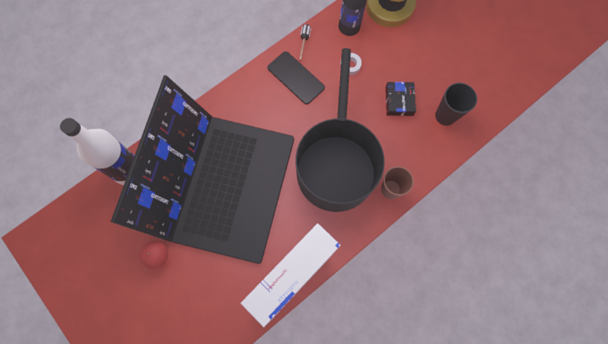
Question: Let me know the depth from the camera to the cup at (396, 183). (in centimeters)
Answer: 110.2 centimeters

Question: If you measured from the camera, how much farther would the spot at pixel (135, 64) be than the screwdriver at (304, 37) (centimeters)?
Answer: 82.6 centimeters

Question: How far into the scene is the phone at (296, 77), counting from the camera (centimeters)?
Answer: 116.9 centimeters

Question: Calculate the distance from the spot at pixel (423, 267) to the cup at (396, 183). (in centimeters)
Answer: 82.3 centimeters

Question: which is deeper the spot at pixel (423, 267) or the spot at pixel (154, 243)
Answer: the spot at pixel (423, 267)

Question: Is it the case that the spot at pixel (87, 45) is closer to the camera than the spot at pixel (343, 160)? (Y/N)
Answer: N

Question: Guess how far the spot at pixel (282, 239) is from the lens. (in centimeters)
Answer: 106.5 centimeters

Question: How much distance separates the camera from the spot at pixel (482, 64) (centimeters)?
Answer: 119.9 centimeters

